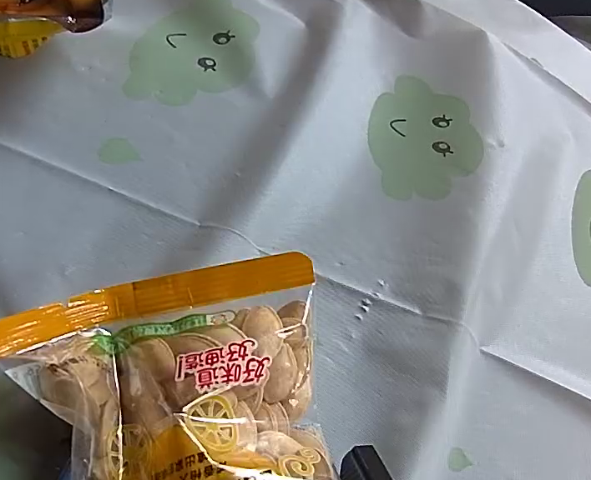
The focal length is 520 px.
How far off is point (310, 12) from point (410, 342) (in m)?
0.150

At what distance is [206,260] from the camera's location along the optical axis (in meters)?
0.140

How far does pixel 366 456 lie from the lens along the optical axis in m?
0.105

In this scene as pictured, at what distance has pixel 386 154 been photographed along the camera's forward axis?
0.587ft

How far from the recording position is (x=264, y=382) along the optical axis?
0.108 meters

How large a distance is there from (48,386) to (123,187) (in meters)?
0.068

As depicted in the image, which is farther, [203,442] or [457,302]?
[457,302]

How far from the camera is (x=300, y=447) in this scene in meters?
0.103

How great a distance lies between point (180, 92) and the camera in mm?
171

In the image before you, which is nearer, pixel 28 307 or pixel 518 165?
pixel 28 307

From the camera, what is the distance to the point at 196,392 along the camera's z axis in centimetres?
10.1

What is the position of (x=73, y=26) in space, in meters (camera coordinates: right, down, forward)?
(-0.064, -0.068, 0.137)

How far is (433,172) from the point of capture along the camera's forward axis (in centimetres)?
18.0

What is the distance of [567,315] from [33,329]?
17.1 cm

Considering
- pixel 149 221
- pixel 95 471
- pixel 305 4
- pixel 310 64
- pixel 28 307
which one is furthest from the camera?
pixel 305 4

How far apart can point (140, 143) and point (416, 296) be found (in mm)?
97

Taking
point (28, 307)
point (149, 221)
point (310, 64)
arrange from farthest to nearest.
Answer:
1. point (310, 64)
2. point (149, 221)
3. point (28, 307)

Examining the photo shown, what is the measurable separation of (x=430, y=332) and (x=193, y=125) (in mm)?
99

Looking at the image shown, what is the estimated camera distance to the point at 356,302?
146 millimetres

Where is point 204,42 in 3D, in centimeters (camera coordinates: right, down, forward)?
(-3.2, -7.8, 18.7)

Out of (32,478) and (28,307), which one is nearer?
(32,478)

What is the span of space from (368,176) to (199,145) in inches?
2.23

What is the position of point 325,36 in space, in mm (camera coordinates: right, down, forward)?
(15, -87, 207)
